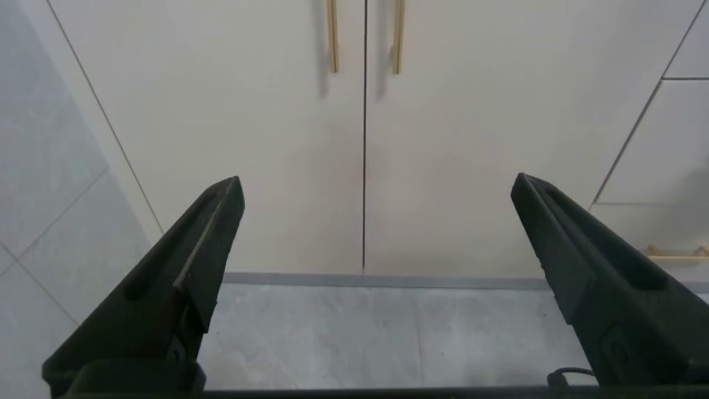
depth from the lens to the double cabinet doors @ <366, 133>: 0.56 m
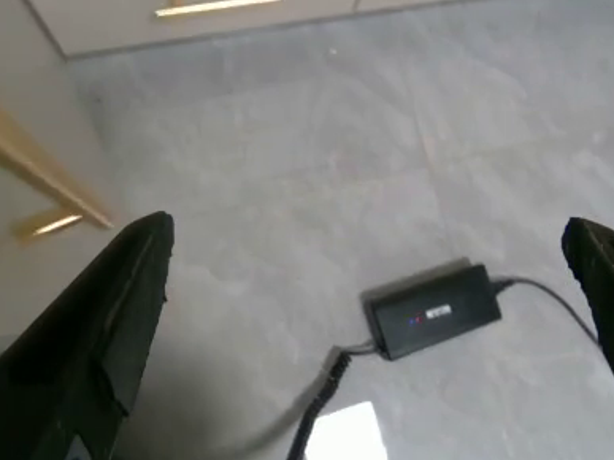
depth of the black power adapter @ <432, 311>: 0.83 m
